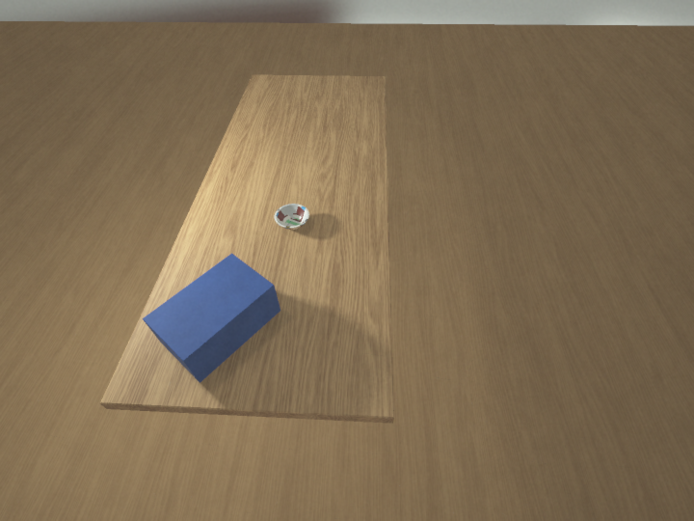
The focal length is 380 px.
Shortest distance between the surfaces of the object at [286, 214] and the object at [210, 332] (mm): 156
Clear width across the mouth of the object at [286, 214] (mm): 76
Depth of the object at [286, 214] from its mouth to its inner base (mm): 28
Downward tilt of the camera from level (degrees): 50
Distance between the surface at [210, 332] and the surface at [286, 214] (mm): 392
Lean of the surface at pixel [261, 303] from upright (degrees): 1
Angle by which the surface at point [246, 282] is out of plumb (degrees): 90
